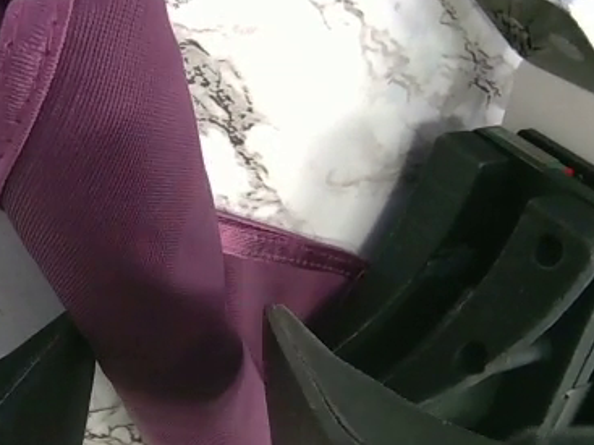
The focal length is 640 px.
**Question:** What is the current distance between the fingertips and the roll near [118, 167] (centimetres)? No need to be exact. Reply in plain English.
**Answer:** From the end effector fingertips to the roll near [118, 167] it is 5 cm.

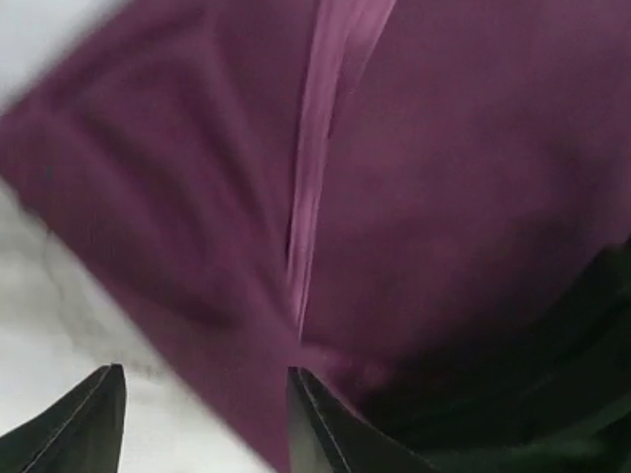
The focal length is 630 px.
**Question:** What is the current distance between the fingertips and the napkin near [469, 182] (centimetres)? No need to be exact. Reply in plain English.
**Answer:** From the end effector fingertips to the napkin near [469, 182] it is 11 cm.

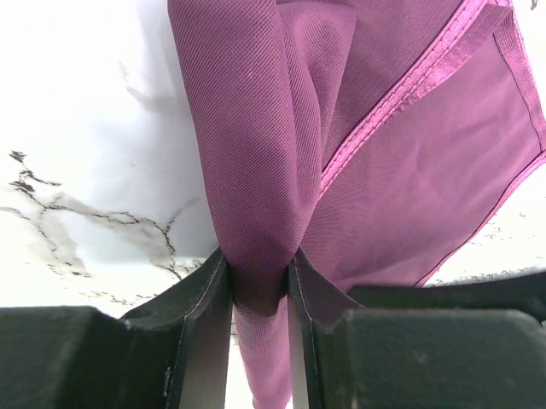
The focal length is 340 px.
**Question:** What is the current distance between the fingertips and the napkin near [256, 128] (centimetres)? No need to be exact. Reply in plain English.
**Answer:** From the end effector fingertips to the napkin near [256, 128] it is 6 cm.

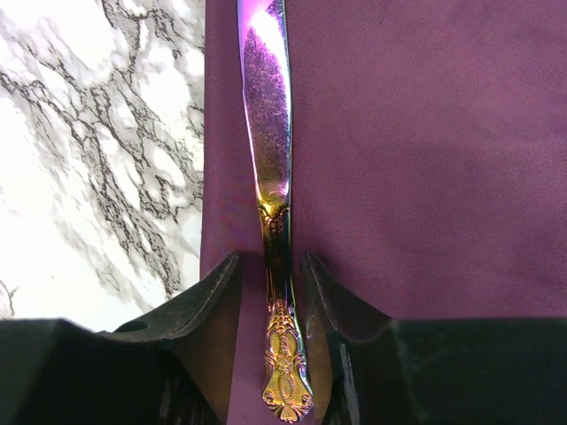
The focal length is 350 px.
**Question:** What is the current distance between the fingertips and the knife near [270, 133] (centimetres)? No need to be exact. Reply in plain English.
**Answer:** From the end effector fingertips to the knife near [270, 133] it is 5 cm.

